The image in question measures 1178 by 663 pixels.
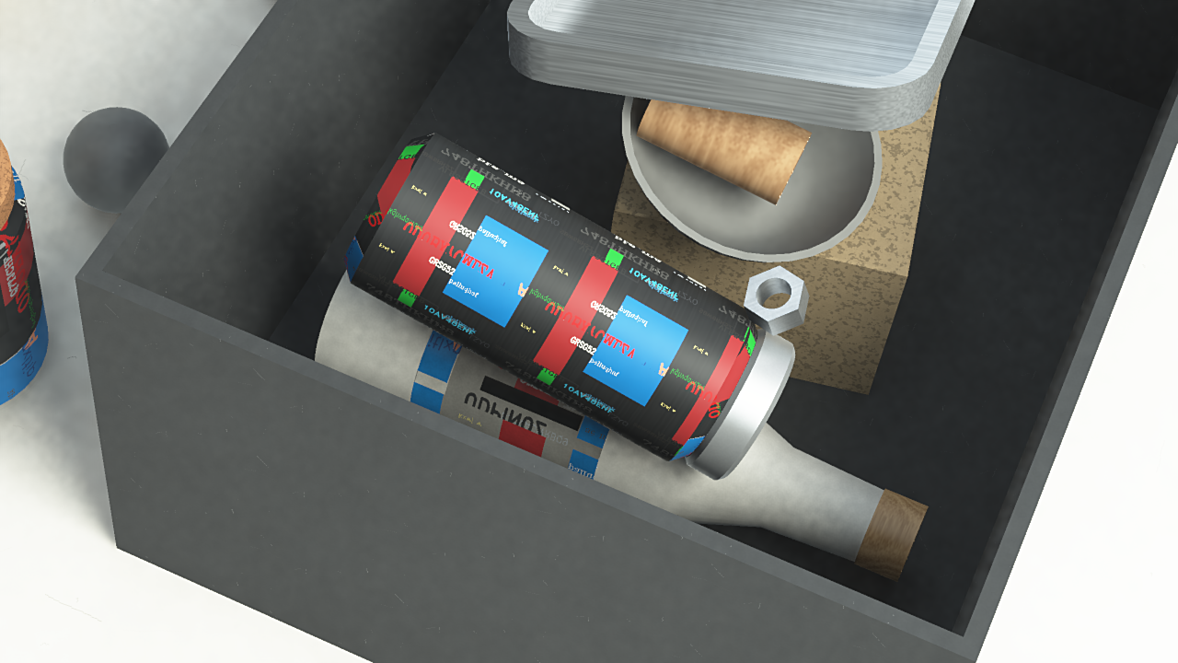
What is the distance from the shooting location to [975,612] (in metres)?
0.697

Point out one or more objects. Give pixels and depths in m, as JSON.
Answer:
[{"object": "cylinder", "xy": [728, 144], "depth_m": 0.844}, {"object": "ball", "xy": [112, 157], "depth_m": 0.932}]

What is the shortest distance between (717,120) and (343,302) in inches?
6.11

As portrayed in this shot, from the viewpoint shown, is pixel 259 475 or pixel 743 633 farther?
pixel 259 475

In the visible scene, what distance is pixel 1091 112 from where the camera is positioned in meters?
1.039

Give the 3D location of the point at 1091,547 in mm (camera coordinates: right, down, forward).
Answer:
(194, 83, 914)

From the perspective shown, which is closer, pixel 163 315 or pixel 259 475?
pixel 163 315

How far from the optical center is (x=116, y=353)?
76.4 cm

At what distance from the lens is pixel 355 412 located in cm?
72.9

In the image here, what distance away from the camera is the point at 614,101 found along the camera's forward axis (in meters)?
1.019

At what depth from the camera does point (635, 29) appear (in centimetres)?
86.8

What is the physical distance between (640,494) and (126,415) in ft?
0.625

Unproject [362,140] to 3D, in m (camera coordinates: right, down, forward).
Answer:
(-0.091, -0.076, 0.946)

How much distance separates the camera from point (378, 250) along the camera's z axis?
0.796m

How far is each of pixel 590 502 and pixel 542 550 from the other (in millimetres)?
41

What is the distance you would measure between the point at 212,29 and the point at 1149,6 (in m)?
0.402

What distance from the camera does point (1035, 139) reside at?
1.027m

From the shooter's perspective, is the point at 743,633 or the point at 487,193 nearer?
the point at 743,633
